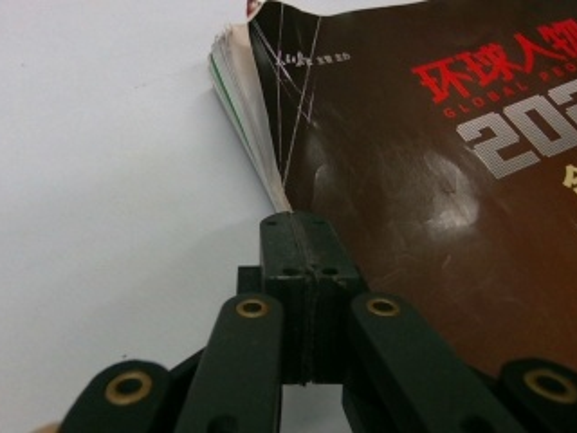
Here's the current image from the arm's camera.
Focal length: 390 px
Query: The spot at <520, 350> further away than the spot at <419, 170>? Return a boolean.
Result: False
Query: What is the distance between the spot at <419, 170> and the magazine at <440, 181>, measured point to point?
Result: 0.7 cm.
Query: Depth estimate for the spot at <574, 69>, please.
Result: 15.1 cm.
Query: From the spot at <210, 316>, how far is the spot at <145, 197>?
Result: 4.5 cm.
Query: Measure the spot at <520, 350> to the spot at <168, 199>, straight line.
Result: 10.6 cm.
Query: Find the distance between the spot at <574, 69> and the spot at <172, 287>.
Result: 16.2 cm.
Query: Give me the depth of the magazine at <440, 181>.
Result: 12.6 cm.
